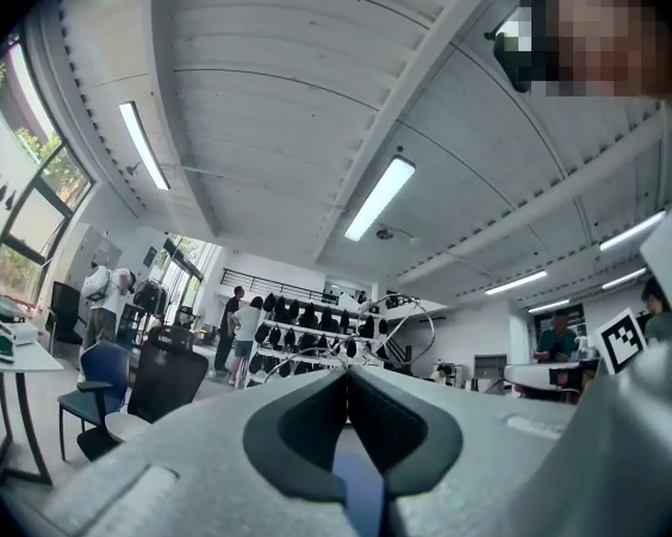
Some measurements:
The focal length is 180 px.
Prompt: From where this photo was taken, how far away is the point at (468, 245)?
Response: 2.24 m

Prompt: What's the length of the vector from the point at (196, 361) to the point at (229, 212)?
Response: 2.45 m

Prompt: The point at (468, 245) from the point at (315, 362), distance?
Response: 2.81 m

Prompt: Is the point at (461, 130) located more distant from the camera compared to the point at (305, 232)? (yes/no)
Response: no

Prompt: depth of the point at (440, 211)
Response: 1.99 m

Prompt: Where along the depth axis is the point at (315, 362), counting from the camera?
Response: 2.36 m

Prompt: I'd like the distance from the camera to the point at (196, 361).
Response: 0.90 m

